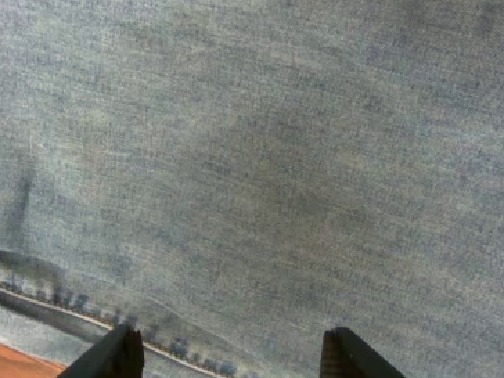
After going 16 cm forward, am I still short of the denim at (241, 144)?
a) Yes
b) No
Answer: b)
